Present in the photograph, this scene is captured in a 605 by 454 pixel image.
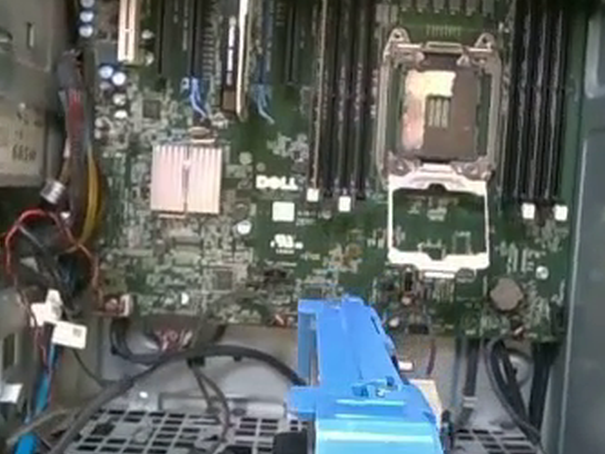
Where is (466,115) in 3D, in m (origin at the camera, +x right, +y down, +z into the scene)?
(0.105, -0.072, 0.465)

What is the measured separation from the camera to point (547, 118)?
1.527 ft

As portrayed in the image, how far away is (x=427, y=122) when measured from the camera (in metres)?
0.465

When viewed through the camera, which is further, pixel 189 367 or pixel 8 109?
pixel 189 367

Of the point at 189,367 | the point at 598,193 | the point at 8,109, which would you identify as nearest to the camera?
the point at 8,109

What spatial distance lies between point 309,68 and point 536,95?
147 millimetres

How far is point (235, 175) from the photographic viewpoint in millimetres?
467

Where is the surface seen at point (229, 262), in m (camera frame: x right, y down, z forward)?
(-0.048, 0.023, 0.471)

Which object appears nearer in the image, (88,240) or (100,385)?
(88,240)

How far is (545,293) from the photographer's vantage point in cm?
47.8

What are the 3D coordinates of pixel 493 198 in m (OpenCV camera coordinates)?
(0.124, -0.018, 0.470)

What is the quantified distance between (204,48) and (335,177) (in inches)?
4.63

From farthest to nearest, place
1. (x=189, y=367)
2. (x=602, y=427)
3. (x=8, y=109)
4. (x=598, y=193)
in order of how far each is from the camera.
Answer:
(x=189, y=367), (x=598, y=193), (x=602, y=427), (x=8, y=109)

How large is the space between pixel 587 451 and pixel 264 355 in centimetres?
21.0

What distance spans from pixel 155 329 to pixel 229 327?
49 millimetres

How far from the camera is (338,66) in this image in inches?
18.19

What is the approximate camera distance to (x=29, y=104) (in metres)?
0.409

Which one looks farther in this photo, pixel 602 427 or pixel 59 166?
pixel 59 166

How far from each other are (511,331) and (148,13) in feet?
1.030

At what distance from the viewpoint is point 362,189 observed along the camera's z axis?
463 millimetres

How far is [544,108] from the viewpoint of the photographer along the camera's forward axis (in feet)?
1.525

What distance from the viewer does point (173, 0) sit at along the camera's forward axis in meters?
0.461

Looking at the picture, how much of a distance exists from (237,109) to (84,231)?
4.40 inches
